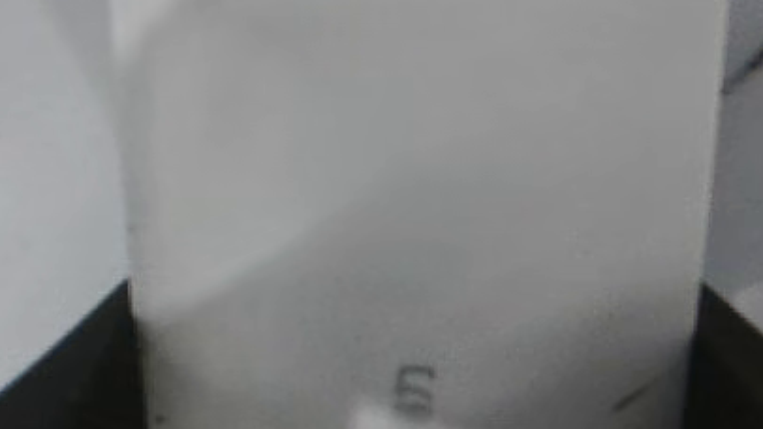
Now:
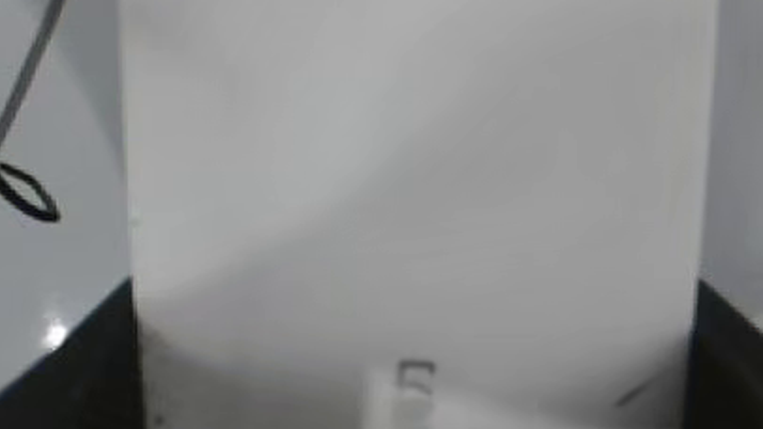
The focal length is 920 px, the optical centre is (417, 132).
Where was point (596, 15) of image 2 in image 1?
out of view
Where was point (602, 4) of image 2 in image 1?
out of view
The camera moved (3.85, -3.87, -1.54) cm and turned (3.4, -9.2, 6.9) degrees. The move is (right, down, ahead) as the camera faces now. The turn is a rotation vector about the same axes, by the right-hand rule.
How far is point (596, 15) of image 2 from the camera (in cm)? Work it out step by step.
Same point in image 1: out of view, so can't triangulate
Depth ≈ 9.0 cm
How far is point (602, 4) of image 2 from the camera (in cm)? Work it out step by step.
Same point in image 1: out of view, so can't triangulate
Depth ≈ 9.0 cm
